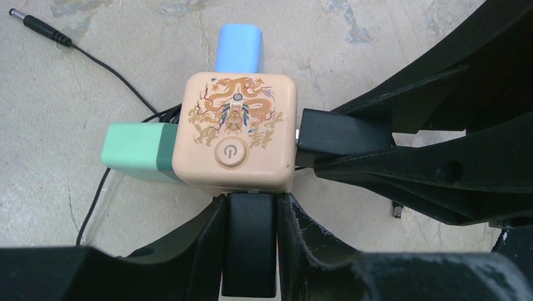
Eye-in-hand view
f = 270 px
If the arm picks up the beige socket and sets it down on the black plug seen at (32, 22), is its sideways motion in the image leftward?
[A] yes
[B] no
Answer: A
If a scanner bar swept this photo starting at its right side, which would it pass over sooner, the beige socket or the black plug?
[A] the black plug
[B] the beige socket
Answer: B
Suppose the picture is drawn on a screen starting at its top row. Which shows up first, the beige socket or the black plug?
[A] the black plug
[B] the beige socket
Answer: A
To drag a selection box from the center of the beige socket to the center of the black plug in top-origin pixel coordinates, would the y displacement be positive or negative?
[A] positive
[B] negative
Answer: B
